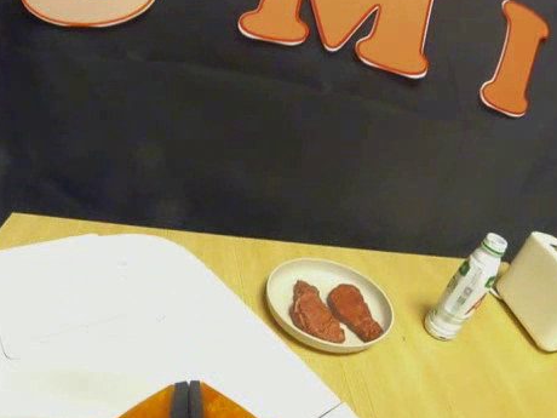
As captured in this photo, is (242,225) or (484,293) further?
(242,225)

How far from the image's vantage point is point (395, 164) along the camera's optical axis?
0.724 meters

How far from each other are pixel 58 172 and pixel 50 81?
7.83 inches

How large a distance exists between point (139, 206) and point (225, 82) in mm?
310

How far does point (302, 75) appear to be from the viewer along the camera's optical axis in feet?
1.956

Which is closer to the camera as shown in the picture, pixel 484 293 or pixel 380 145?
pixel 484 293

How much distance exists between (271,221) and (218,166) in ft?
0.552

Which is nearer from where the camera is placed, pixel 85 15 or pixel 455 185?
pixel 85 15

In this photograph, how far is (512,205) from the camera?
2.695 ft

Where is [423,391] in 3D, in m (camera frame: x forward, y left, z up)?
(0.481, -0.227, -0.289)

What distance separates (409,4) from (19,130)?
0.719 meters

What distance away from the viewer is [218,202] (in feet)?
2.358

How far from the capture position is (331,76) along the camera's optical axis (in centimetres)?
60.4

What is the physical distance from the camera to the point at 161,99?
1.913 feet

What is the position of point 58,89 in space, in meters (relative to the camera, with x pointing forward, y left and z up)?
(0.538, 0.350, 0.234)

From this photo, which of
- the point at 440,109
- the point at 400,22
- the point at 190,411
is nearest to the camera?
the point at 190,411

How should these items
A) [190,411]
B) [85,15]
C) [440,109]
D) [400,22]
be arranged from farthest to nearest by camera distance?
[440,109] → [400,22] → [85,15] → [190,411]

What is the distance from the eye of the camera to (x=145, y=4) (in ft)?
1.569

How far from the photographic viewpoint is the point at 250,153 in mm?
665

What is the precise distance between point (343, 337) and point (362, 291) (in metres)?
0.137

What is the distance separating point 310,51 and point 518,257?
2.096ft

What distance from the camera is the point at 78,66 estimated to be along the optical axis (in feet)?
1.710

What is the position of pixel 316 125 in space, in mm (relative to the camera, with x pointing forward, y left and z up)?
(652, -70, 161)
